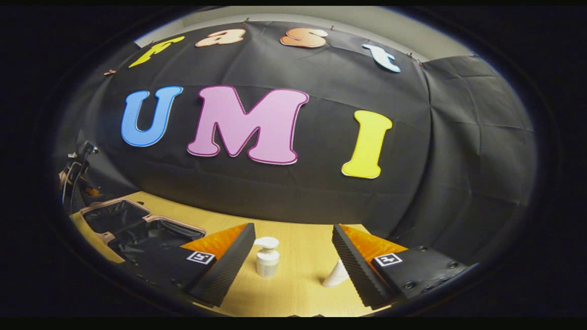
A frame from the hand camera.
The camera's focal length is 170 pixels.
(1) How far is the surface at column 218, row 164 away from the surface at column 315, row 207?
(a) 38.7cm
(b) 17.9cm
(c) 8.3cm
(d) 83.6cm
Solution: a
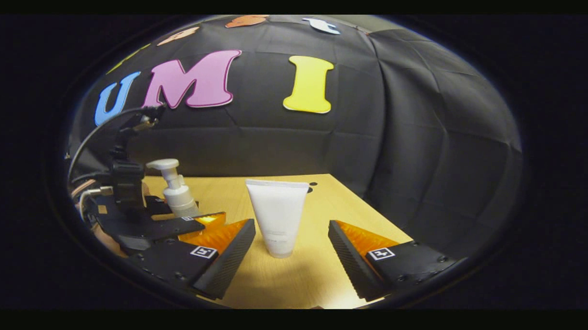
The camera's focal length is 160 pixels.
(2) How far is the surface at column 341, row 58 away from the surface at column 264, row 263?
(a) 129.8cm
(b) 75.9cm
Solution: b
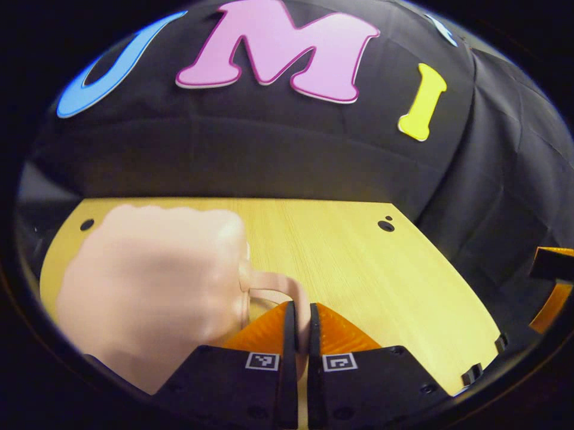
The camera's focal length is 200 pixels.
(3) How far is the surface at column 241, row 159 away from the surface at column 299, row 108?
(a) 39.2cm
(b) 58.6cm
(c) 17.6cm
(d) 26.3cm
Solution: c
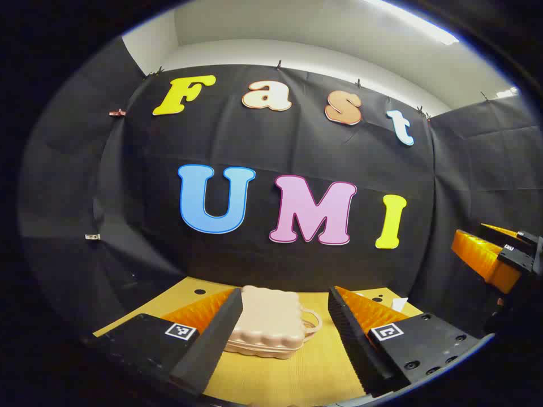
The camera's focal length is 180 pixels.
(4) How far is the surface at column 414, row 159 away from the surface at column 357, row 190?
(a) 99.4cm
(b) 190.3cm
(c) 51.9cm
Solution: c
